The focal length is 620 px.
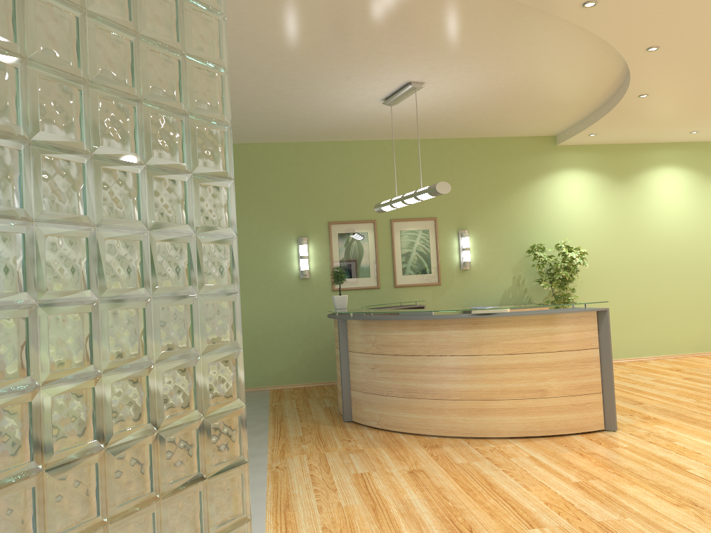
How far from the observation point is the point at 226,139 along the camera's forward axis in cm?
218

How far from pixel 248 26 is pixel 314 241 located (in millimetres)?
4235

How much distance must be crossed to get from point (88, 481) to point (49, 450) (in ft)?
0.55

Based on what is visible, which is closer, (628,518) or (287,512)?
(628,518)

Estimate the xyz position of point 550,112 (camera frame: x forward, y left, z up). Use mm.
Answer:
(8026, -2548, 2005)

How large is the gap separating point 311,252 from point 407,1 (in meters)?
4.67

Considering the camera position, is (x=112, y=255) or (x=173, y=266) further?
(x=173, y=266)

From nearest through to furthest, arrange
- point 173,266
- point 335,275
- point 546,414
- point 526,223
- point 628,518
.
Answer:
1. point 173,266
2. point 628,518
3. point 546,414
4. point 335,275
5. point 526,223

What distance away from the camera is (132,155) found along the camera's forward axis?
1.82m

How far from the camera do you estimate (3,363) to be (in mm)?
1400

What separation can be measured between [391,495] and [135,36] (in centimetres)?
326

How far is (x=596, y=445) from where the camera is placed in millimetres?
4958

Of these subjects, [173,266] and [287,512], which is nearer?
[173,266]

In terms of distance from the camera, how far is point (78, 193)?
5.37 feet

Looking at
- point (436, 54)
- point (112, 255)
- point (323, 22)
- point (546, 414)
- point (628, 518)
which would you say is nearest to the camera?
point (112, 255)

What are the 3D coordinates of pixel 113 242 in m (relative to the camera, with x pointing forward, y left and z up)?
(1.74, 0.68, 0.07)

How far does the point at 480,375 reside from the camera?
536cm

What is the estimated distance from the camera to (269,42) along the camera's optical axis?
17.2 feet

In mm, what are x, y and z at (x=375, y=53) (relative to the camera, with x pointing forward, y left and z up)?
(5608, -187, 1944)

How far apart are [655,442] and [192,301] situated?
14.4 ft

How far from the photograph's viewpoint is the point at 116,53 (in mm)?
1790

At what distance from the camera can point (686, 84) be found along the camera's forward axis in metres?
6.60

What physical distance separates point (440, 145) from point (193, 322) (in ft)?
25.0
